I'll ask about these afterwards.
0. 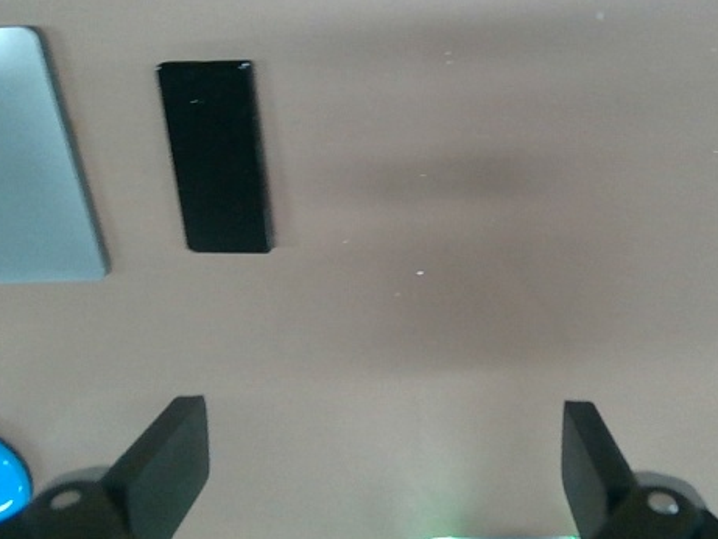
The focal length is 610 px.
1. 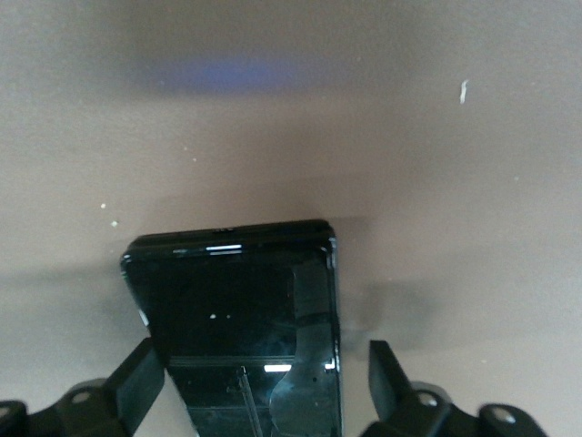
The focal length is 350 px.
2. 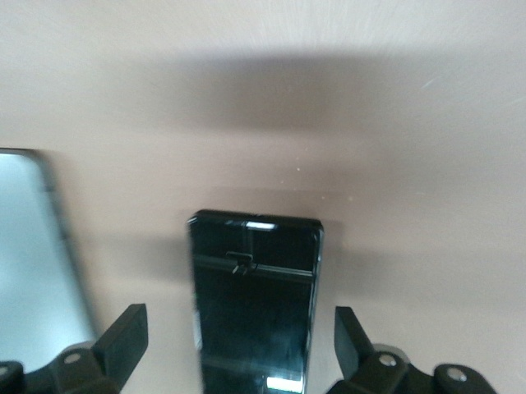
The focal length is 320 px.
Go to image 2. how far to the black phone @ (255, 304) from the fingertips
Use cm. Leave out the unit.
1.7
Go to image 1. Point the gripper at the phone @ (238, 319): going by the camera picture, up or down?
up
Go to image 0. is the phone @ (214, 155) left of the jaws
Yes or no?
Yes
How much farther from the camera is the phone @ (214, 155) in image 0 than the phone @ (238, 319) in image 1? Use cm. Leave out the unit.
34.2
